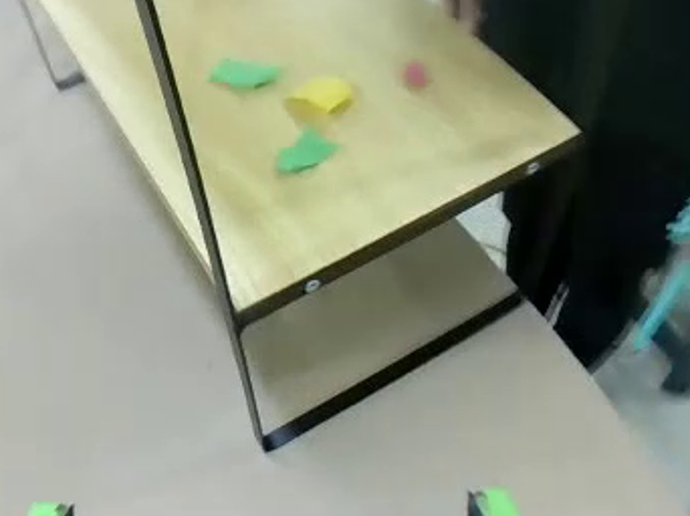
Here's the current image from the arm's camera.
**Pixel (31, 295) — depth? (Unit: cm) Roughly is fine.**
approx. 50 centimeters

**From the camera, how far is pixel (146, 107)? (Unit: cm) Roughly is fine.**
approx. 37 centimeters

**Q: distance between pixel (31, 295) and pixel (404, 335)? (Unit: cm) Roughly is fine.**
approx. 27 centimeters

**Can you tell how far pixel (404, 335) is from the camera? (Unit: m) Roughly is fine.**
approx. 0.48 meters

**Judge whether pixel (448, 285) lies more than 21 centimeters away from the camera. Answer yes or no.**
yes

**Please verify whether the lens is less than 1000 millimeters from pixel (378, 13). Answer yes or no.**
yes

